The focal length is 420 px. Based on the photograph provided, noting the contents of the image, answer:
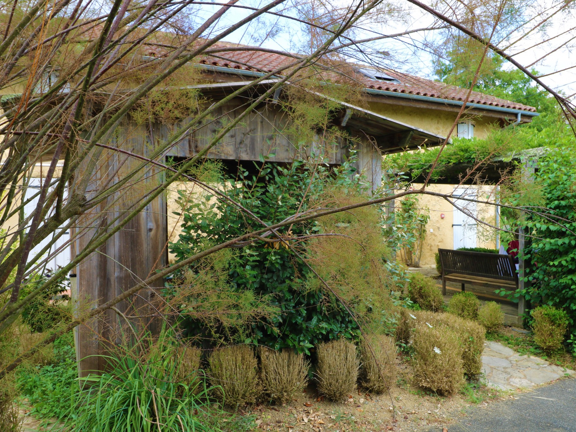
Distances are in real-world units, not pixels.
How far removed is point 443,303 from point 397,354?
277cm

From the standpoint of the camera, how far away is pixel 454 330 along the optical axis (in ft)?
15.4

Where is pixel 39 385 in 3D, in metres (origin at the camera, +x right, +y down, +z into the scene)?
(-2.26, 1.54, 3.88)

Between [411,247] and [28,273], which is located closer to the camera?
[28,273]

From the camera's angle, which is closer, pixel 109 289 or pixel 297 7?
pixel 297 7

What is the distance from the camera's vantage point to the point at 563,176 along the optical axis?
511cm

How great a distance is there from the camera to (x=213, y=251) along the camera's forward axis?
1470 millimetres

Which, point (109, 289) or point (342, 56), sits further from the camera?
point (109, 289)

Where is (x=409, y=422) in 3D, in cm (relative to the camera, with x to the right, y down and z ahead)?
(100, 171, 351)

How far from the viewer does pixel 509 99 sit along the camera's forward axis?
15.2 meters

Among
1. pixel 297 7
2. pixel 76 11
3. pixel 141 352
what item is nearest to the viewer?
pixel 76 11

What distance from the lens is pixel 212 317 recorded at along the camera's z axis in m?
2.47

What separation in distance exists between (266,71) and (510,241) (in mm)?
6468

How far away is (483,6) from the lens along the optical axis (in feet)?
5.70

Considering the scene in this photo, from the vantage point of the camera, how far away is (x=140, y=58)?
214cm

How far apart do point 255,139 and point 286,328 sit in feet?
6.08

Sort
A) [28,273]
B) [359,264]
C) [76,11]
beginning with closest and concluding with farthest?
[76,11] < [28,273] < [359,264]

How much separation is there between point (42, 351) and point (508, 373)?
467cm

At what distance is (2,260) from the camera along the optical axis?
156cm

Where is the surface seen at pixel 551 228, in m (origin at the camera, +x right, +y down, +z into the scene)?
(2.98, 0.14, 4.77)

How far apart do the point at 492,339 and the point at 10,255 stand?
19.8ft

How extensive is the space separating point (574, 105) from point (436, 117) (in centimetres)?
866

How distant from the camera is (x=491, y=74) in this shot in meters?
1.92
